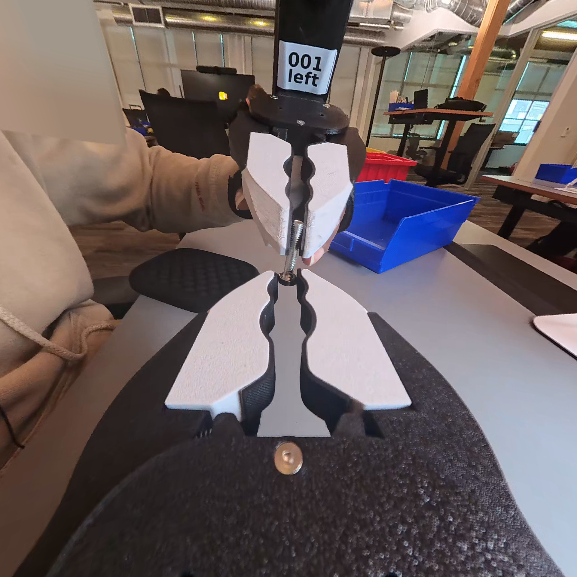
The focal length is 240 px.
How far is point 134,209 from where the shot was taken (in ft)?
1.17

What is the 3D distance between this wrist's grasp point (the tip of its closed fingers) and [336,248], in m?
0.34

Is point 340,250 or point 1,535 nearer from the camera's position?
point 1,535

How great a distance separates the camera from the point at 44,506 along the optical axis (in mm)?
152

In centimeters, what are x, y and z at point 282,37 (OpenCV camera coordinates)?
(-0.4, -16.0, 15.5)

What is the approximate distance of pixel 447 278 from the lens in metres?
0.42

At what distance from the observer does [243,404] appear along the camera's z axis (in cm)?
6.8

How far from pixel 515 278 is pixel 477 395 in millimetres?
320

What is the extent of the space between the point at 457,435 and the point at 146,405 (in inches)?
3.04

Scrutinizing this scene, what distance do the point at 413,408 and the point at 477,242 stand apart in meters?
0.67

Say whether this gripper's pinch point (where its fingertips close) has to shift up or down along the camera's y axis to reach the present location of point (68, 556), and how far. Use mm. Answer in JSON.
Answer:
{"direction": "down", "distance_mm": 51}

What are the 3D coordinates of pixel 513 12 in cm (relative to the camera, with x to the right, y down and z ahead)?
(321.1, -393.6, 345.6)

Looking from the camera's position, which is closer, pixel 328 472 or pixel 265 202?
pixel 328 472

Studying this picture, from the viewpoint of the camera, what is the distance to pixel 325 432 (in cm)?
19.8

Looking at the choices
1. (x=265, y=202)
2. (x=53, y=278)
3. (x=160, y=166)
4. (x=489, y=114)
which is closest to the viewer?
(x=265, y=202)

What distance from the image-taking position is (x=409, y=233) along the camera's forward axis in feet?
1.27

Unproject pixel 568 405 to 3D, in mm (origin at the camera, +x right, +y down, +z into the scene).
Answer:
(265, 111, 229)

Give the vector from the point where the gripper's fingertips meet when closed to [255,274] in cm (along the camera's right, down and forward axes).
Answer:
(-4.9, -1.2, 21.9)

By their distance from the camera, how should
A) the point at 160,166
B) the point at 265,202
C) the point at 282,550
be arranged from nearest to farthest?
1. the point at 282,550
2. the point at 265,202
3. the point at 160,166

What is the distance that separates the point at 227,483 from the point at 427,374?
0.195 feet

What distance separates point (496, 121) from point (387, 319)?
6209 mm

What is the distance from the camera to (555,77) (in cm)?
406.2

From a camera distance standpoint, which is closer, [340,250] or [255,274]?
[255,274]

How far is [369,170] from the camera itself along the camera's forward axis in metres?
0.78

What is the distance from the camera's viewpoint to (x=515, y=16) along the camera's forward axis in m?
3.88

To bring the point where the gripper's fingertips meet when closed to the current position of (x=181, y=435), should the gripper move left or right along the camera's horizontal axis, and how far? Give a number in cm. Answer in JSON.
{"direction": "left", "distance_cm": 2.5}

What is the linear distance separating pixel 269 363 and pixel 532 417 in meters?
0.28
